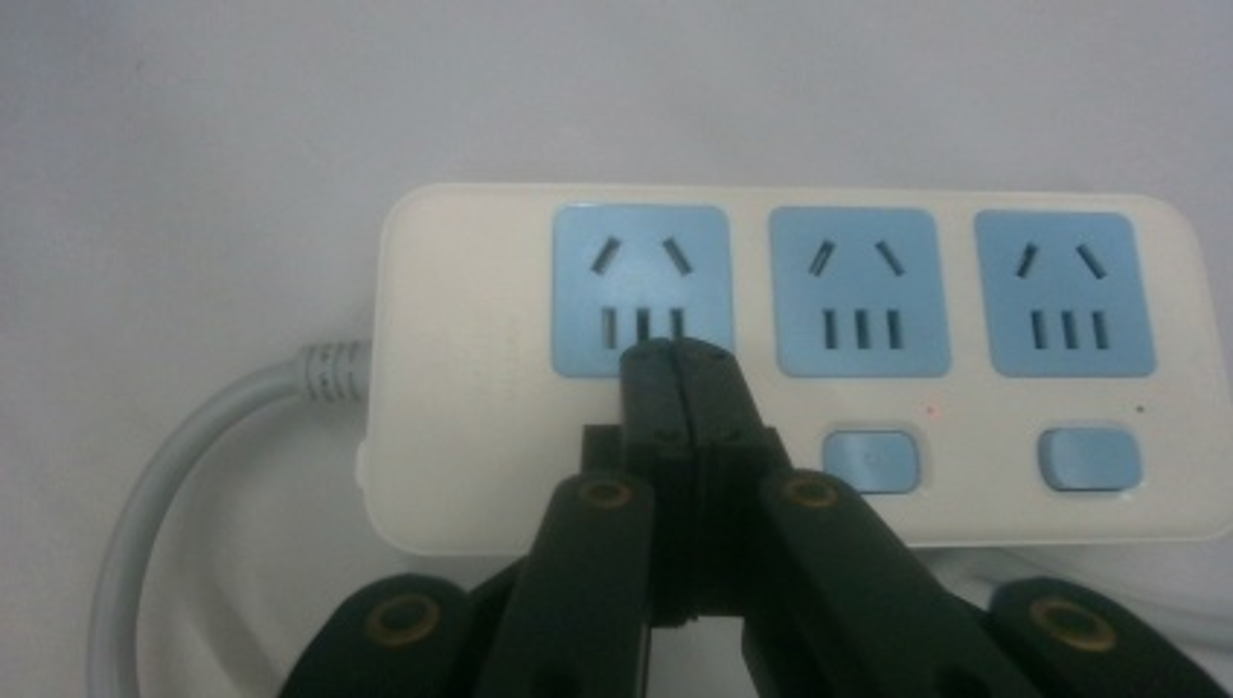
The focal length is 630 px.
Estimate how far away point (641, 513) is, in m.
0.068
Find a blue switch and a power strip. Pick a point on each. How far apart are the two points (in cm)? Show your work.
Blue switch: pixel (1089, 458), depth ~ 11.8 cm
Power strip: pixel (969, 333), depth ~ 12.2 cm
Offset in the image plane ~ 3.1 cm
Depth offset = 12.2 - 11.8 = 0.4 cm
Straight-line distance = sqrt(offset in the image plane**2 + depth offset**2) = sqrt(3.1**2 + 0.4**2) = 3.1 cm
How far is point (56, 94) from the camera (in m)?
0.154
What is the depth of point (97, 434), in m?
0.139
